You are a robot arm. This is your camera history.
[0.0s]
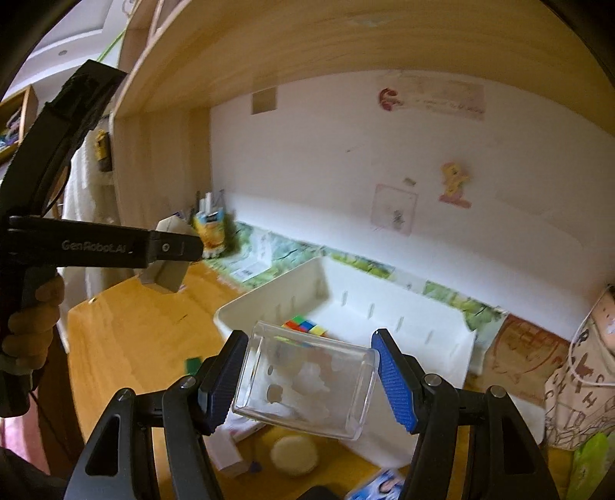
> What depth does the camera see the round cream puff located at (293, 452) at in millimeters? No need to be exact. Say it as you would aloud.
two hundred three millimetres
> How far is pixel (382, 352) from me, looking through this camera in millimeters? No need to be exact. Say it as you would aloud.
one hundred two millimetres
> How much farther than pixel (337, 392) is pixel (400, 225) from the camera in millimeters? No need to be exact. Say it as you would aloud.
two hundred sixty millimetres
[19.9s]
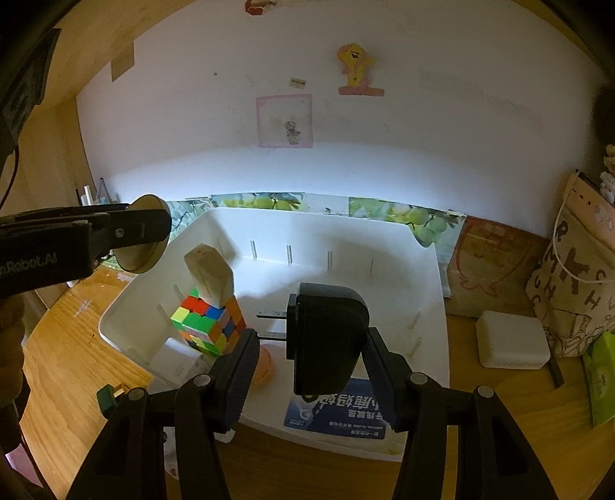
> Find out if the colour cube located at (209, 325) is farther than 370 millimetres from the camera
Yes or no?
no
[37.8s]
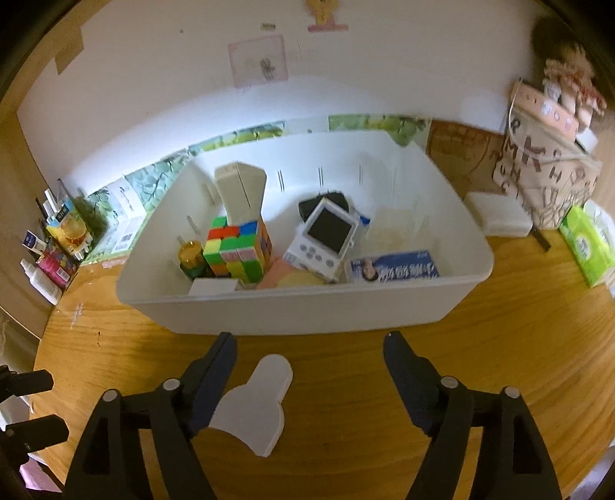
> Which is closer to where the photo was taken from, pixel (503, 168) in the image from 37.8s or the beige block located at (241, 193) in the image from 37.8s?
the beige block located at (241, 193) in the image from 37.8s
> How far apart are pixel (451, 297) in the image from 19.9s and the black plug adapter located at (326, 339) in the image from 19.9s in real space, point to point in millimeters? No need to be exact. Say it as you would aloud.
two hundred fifty-five millimetres
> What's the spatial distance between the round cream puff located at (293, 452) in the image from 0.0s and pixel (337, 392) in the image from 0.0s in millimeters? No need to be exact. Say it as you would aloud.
one hundred seventy-nine millimetres
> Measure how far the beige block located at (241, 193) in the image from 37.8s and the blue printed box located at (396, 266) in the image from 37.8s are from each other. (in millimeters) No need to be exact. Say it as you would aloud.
one hundred fifty-two millimetres
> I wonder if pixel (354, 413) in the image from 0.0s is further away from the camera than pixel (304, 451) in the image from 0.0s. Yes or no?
no
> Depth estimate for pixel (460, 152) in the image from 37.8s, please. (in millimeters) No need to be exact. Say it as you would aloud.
three hundred eight millimetres
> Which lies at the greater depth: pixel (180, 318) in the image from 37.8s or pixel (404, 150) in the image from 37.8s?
pixel (404, 150) in the image from 37.8s
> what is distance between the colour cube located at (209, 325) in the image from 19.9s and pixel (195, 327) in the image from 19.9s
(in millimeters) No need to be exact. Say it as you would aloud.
sixteen millimetres
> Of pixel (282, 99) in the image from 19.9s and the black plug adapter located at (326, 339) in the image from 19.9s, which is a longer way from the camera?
pixel (282, 99) in the image from 19.9s
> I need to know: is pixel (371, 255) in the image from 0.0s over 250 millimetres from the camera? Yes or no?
yes
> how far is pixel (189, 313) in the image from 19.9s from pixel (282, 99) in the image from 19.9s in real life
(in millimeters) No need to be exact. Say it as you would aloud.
two hundred sixty-four millimetres
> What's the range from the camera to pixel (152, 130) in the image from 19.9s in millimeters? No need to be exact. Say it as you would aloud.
two hundred seventy-nine millimetres
